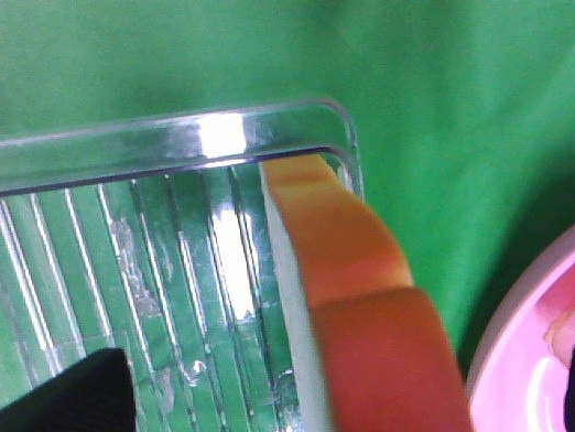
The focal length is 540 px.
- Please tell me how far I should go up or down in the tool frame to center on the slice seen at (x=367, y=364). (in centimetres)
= 3.0 up
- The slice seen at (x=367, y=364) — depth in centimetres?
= 7.4
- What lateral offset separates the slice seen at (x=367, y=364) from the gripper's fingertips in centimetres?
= 0.2 to the right
